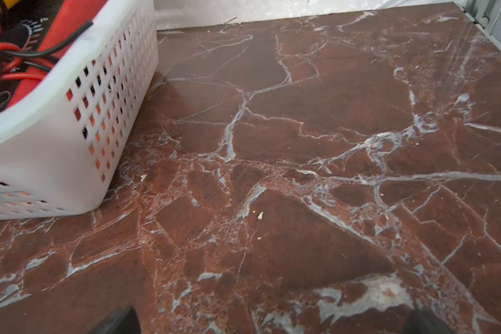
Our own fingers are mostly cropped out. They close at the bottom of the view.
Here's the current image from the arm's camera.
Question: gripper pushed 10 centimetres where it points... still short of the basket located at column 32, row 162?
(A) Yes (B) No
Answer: B

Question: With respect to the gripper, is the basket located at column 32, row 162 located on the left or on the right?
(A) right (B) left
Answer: B

